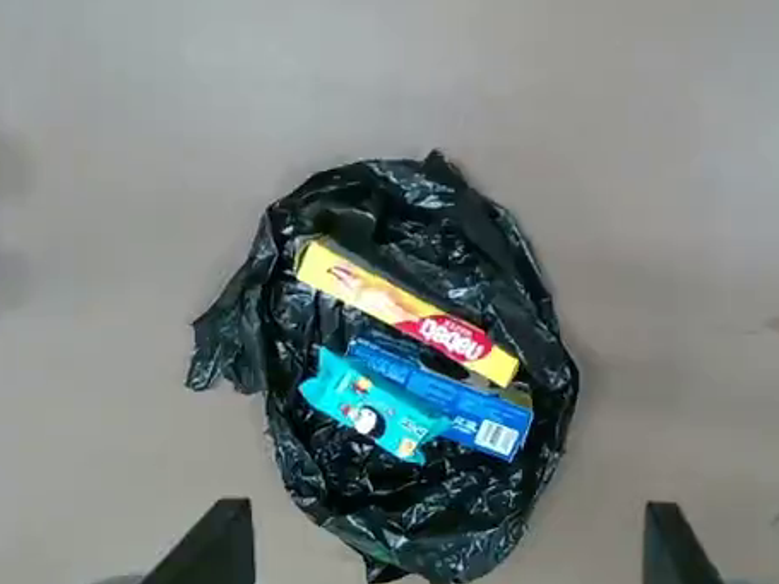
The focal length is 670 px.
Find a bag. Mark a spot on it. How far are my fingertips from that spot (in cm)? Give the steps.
Where the fingertips would meet: pixel (452, 512), depth: about 15.6 cm
Bag: pixel (444, 518), depth: about 62.3 cm
Forward = object depth - fingertip depth = 62.3 - 15.6 = 46.7 cm
Right of the fingertips: about -3.2 cm
Down from the fingertips: about 15.7 cm
Total distance = sqrt(forward^2 + right^2 + down^2) = sqrt(46.7^2 + (-3.2)^2 + 15.7^2) = 49.4 cm
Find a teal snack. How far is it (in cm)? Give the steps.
Position in the image: (368, 406)
Edge pixels: (315, 375), (430, 440)
Size in the image = sqrt((430 - 315)^2 + (440 - 375)^2) = 132 px
Real size: about 11.3 cm
Depth = focal length * real size / size in the image = 670 * 11.3 / 132 = 57.4 cm
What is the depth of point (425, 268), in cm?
54.7
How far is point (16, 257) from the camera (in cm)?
63.2
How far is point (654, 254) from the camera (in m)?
0.635
